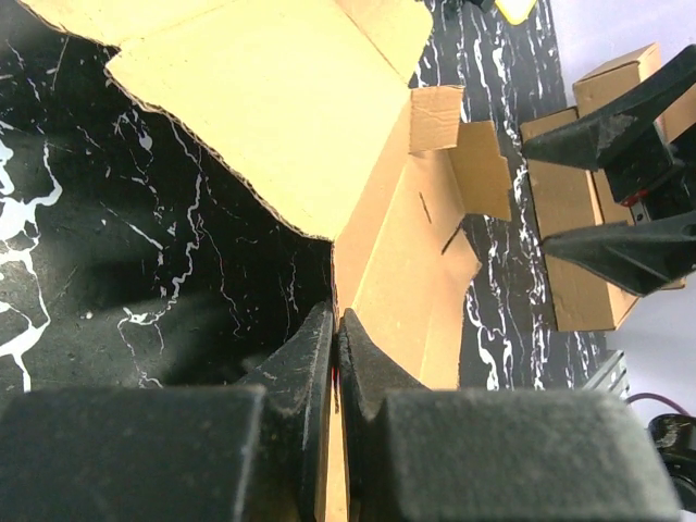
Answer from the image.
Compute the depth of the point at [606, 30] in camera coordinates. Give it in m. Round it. Roughly 0.66 meters.
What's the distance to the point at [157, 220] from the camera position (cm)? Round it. Roughly 20 centimeters.
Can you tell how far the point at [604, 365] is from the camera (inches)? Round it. Roughly 25 inches.
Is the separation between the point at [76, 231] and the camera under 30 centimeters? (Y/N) Y.
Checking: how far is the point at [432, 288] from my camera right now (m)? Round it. Roughly 0.32 meters.
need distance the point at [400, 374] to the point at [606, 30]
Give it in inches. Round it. Roughly 31 inches.
